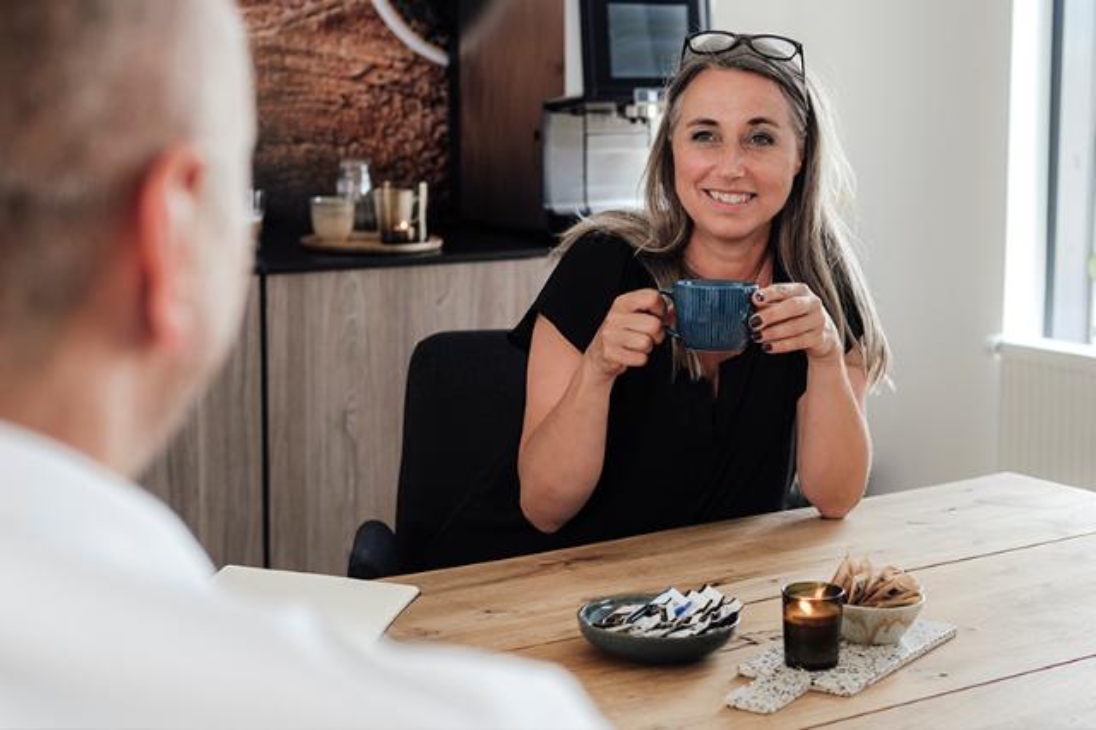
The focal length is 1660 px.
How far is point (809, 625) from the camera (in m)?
1.597
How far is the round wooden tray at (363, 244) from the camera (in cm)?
366.3
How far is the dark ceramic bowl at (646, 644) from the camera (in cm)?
159.3
